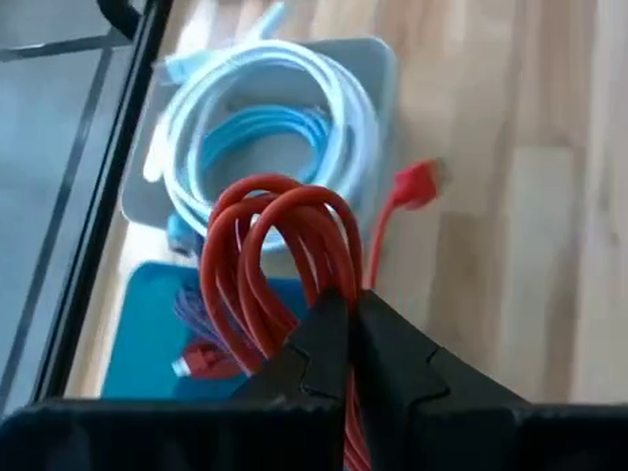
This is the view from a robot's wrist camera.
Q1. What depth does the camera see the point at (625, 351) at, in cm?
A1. ~25.5 cm

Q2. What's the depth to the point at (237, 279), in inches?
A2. ~4.1 in

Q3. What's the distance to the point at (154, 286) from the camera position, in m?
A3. ~0.344 m

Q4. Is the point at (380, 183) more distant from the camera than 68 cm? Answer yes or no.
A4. No

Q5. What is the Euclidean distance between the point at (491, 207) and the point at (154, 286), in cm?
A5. ~26.0 cm

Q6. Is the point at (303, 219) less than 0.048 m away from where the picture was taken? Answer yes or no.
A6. No

